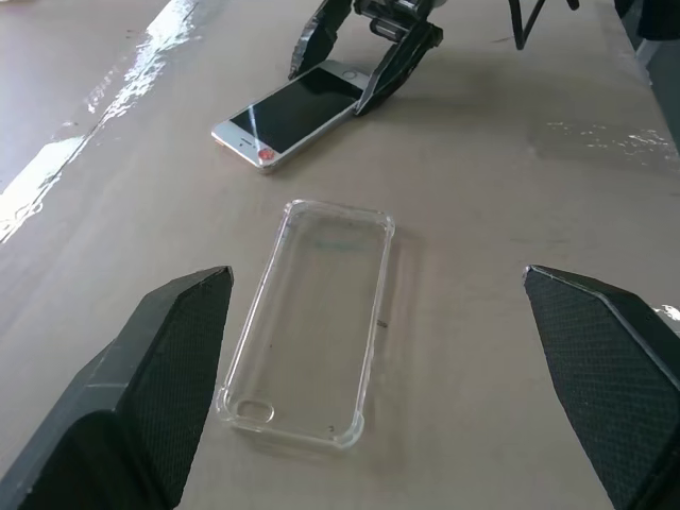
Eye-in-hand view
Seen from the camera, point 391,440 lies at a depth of sixteen centimetres.
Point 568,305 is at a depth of eight centimetres.
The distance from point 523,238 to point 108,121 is twenty-seven centimetres.
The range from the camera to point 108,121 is twenty-eight centimetres.
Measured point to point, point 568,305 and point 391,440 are ten centimetres apart.
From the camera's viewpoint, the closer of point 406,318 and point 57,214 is point 406,318.
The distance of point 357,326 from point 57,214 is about eighteen centimetres.
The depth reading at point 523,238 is twenty-one centimetres.
